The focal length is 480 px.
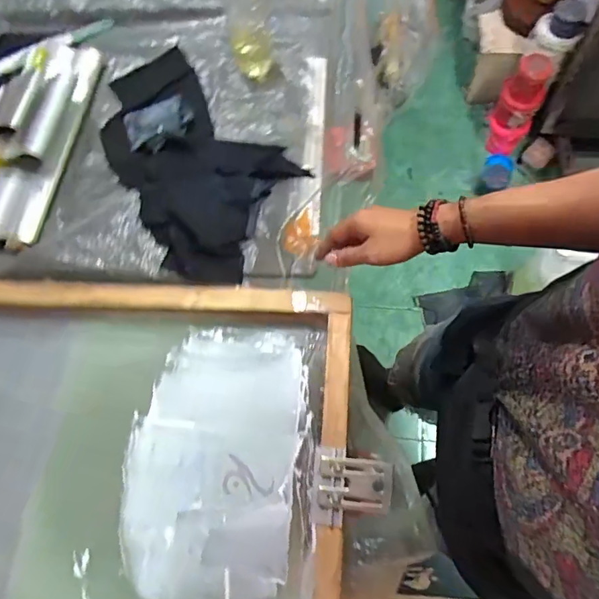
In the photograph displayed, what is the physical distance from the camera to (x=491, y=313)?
57.5 centimetres

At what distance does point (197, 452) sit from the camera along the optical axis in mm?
593

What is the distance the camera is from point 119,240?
2.315 feet

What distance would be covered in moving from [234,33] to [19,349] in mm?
596

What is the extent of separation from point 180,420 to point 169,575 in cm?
17.3

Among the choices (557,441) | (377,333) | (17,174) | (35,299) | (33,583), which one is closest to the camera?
(557,441)

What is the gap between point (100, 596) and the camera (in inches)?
21.23

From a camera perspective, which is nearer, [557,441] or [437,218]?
[557,441]

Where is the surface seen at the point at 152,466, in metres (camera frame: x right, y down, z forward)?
(-0.182, 0.208, 0.594)

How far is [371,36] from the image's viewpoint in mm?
1176

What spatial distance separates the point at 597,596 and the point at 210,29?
0.942 m

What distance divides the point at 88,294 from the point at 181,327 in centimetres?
13.0

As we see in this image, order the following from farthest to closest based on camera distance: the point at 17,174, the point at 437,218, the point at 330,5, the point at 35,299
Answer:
the point at 330,5 > the point at 17,174 > the point at 35,299 > the point at 437,218

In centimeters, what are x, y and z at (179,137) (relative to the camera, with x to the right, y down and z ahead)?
(-18.4, -24.9, 74.9)

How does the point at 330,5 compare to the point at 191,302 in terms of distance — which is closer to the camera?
the point at 191,302

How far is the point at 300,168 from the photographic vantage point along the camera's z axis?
71.6 cm

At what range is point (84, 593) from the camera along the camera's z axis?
21.26 inches

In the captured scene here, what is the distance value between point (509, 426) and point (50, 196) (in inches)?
27.75

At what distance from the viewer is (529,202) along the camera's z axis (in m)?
0.452

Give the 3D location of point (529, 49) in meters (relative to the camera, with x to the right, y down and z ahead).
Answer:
(0.772, -0.836, 1.602)

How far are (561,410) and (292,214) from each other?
1.515ft

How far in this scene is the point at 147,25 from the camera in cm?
88.1

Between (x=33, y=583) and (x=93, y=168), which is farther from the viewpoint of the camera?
(x=93, y=168)
